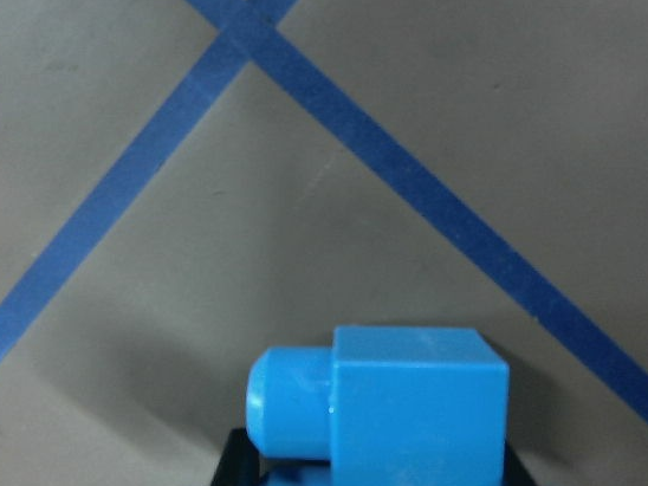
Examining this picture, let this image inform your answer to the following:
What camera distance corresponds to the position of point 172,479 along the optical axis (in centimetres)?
15.8

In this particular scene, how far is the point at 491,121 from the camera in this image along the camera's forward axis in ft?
0.473

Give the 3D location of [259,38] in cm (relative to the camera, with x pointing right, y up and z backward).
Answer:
(-1.7, 5.3, -14.4)

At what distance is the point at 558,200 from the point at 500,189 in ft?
0.052

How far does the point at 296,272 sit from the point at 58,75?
0.082 m

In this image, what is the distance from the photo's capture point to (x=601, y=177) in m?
0.145

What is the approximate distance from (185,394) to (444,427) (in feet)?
0.246

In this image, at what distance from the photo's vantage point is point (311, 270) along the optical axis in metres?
0.150

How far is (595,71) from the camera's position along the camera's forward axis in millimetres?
142

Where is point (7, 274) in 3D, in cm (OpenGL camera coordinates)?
(-8.8, -0.9, -15.2)

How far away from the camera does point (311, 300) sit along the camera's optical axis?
0.495ft

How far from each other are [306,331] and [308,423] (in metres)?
0.032

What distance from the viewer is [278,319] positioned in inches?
5.97

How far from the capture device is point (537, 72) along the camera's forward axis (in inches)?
5.62

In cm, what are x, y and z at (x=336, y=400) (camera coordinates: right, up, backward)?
(0.3, -3.4, -11.8)

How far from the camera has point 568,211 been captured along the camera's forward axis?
146 mm

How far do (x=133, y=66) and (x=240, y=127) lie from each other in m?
0.032

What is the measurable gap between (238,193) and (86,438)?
8.4 centimetres
